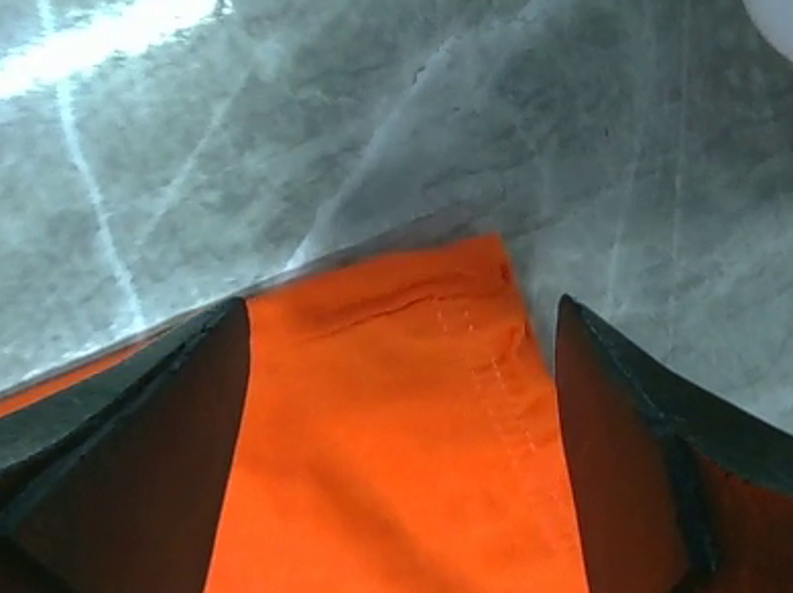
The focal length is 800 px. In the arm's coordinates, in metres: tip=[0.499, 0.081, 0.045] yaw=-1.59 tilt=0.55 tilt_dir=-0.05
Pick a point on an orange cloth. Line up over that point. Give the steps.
Orange cloth: at (399, 567)
Where the gripper would land: (401, 270)
Gap right in the image: about -0.001 m
Gap up in the image: about -0.082 m
Image right, in the arm's axes = (cos(yaw), sin(yaw)) = (cos(-1.59), sin(-1.59)) = (-0.019, -1.000)
Image up, in the arm's axes = (-sin(yaw), cos(yaw)) = (1.000, -0.019)
Move = gap right * image right + gap up * image up = -0.001 * (-0.019, -1.000) + (-0.082) * (1.000, -0.019) = (-0.082, 0.003) m
Target = tip + move = (0.499, 0.081) + (-0.082, 0.003) = (0.417, 0.084) m
Distance to move = sqrt((-0.082)^2 + 0.003^2) = 0.082 m
Lined up before moving (within 0.02 m)? 0.082 >= 0.02, so no
